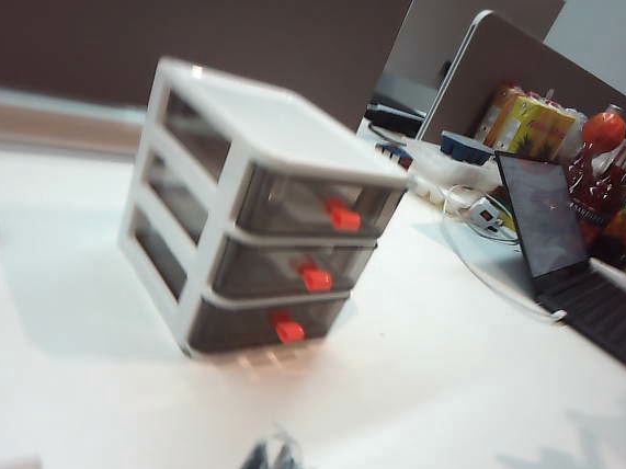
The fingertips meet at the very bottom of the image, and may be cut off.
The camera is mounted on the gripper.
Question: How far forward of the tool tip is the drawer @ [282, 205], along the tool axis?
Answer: Something like 220 mm.

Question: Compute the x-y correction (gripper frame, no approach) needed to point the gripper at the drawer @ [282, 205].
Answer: It's 17 mm to the left and 37 mm down in the gripper's frame.

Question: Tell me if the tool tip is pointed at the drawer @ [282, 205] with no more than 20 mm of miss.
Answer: No.

